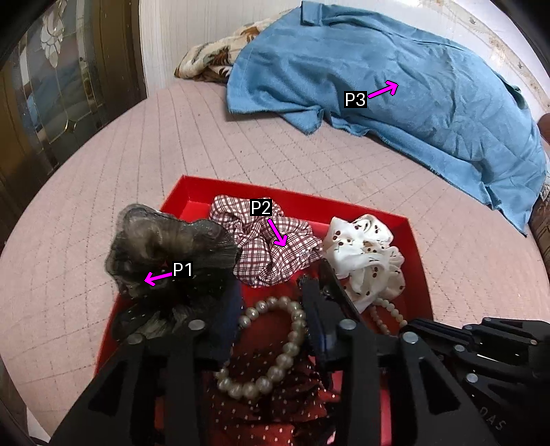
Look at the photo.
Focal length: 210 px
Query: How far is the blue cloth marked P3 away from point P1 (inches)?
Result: The vector from the blue cloth marked P3 to point P1 has a length of 19.5 inches.
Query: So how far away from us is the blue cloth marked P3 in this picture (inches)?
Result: The blue cloth marked P3 is at a depth of 11.8 inches.
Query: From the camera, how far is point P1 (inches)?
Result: Point P1 appears at a camera distance of 4.1 inches.
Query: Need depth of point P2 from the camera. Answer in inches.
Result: Seen from the camera, point P2 lies at a depth of 6.1 inches.
